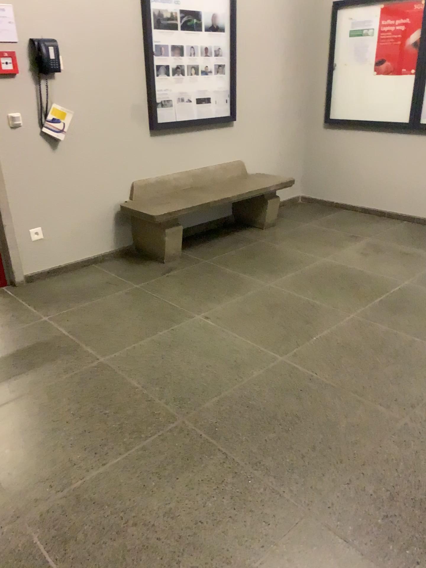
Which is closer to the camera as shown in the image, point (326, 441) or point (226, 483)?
point (226, 483)

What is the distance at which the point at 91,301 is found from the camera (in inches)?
126

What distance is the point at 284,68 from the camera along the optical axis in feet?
15.4

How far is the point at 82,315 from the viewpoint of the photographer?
3.02 meters

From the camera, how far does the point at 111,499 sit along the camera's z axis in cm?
168

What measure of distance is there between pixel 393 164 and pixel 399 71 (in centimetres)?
84

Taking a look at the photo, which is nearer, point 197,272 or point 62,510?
point 62,510

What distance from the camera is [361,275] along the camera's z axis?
3520 mm

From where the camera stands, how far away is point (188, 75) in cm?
402

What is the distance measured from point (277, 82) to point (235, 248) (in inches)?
72.9

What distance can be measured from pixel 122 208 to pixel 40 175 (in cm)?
73

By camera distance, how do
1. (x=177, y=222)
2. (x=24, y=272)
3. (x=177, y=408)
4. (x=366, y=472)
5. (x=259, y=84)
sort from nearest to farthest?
(x=366, y=472), (x=177, y=408), (x=24, y=272), (x=177, y=222), (x=259, y=84)

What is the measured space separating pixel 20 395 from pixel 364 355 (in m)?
1.76

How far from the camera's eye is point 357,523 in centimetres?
158

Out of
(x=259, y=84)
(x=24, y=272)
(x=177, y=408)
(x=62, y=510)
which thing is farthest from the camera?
(x=259, y=84)

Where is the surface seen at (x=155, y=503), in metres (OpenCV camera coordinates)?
(-0.20, 0.79, 1.66)

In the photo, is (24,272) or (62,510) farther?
(24,272)

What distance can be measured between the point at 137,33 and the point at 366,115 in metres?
2.36

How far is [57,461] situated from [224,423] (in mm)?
692

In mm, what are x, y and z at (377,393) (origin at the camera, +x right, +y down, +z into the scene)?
(776, 540, 2217)

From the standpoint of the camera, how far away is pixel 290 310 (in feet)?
9.91

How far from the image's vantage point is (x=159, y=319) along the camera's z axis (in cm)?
294

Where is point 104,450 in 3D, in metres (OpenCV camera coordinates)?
(-0.43, 0.70, 1.90)
